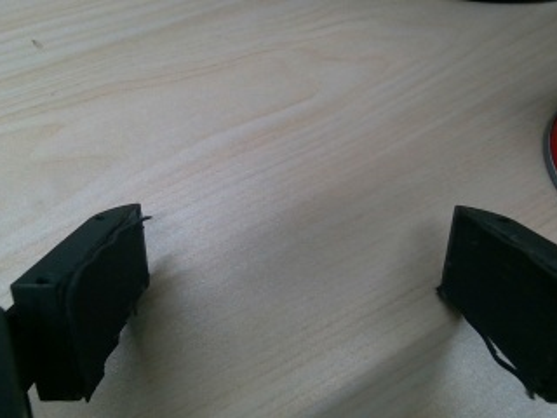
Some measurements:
Q1. Find the depth of pixel 489,199. Answer in centimeters.
A1. 11.8 cm

Q2. Compute the norm of the vector from pixel 277,270 to pixel 161,288. Answer in centimeters.
A2. 3.2 cm

Q3. Which is the closer of the two, pixel 161,288 or pixel 70,277?
A3. pixel 70,277

Q4. What depth would a depth sensor at the camera report for pixel 277,270, in centimeters?
A4. 10.5 cm

